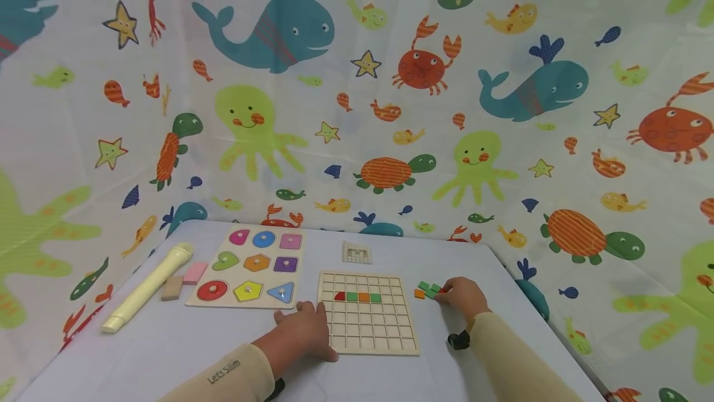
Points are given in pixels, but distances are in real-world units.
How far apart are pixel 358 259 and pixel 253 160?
0.43 metres

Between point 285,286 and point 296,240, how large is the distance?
179 mm

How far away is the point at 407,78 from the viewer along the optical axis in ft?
1.98

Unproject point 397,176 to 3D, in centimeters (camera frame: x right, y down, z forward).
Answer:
(10.0, -8.2, 76.0)

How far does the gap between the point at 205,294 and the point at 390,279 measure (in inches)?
17.33

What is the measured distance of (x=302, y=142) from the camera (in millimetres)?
682

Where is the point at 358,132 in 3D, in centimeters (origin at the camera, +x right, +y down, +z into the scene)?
(-1.2, -19.7, 66.5)

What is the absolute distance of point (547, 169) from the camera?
28.90 inches

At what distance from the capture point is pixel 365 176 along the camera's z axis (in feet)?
2.44

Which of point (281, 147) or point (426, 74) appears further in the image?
point (281, 147)

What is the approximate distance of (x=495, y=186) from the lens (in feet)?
2.63

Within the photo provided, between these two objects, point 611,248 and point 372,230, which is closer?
point 611,248

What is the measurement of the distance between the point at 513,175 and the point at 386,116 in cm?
42.9

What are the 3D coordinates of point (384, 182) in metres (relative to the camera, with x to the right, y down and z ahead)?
(0.063, -0.064, 0.766)

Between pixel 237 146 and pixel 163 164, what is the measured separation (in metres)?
0.17

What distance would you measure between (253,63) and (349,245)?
1.879 feet

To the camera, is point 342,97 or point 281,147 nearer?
point 342,97

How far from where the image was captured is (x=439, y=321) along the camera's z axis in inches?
24.07

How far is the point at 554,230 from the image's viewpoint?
2.291 ft

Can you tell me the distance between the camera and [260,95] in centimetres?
61.4

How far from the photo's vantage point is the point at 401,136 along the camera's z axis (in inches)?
27.15
